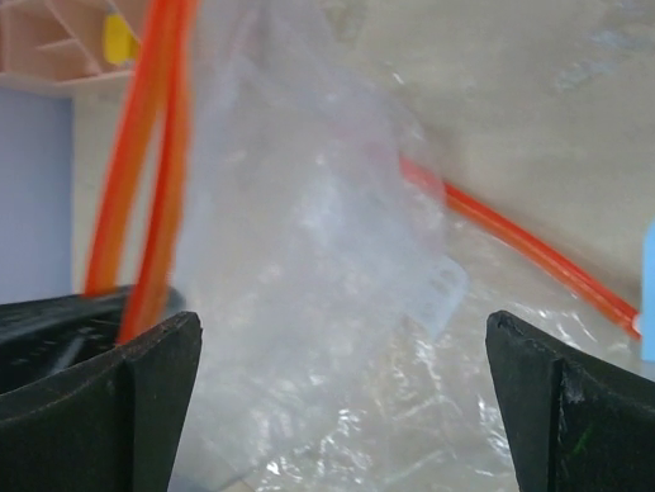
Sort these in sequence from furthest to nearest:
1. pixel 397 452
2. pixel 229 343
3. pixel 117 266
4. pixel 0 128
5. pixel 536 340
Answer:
pixel 0 128, pixel 229 343, pixel 397 452, pixel 117 266, pixel 536 340

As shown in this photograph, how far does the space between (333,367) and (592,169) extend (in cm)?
22.5

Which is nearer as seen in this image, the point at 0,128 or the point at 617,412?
the point at 617,412

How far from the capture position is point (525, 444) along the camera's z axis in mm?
115

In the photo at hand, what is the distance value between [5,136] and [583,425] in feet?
2.151

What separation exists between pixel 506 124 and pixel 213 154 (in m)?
0.260

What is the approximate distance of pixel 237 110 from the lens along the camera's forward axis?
43.5 cm

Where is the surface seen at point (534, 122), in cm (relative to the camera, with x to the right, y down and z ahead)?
(12.3, -7.3, 29.4)

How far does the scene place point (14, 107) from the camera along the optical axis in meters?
0.579

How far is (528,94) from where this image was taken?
29.5 cm

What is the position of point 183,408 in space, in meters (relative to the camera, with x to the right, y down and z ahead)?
(-0.039, 0.044, 0.133)

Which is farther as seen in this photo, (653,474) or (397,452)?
(397,452)

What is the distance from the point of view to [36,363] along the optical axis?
16.4 cm

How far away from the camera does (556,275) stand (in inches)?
11.00

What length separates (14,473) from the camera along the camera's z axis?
0.067 m

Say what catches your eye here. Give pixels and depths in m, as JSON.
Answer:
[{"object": "bag", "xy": [327, 251], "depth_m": 0.383}]

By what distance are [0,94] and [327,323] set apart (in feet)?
1.525

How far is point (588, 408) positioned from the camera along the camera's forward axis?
0.278ft
